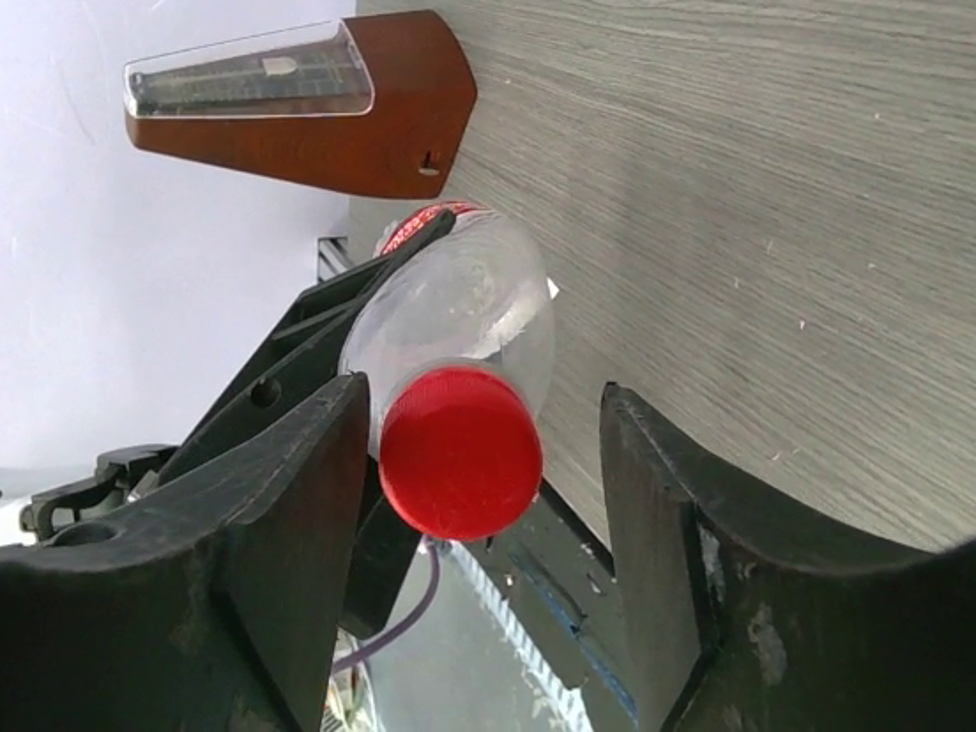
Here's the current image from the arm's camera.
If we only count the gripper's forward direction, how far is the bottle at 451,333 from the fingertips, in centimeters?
3.6cm in the pointing direction.
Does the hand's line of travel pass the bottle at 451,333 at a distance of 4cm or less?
yes
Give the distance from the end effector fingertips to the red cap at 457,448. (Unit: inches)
I'd put it at 0.5in.
